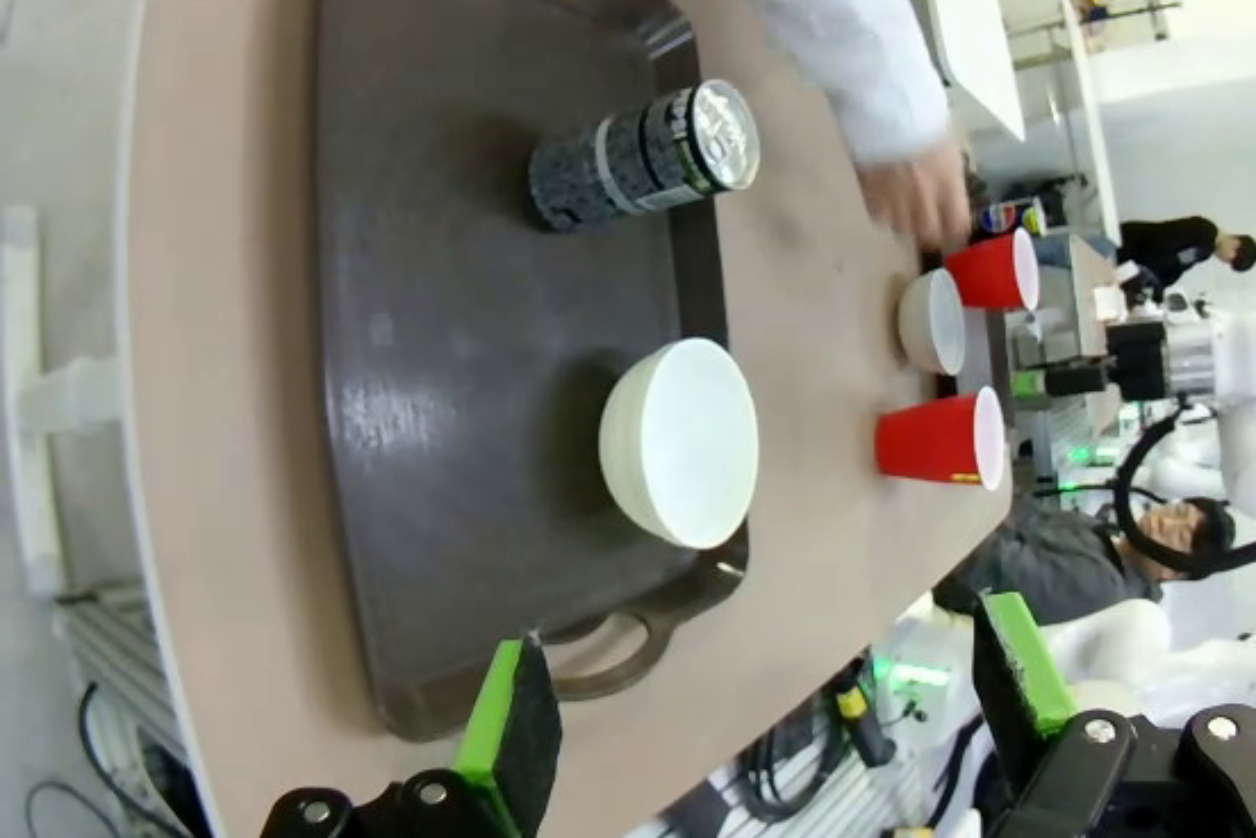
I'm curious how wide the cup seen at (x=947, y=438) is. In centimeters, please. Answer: 7.5 cm.
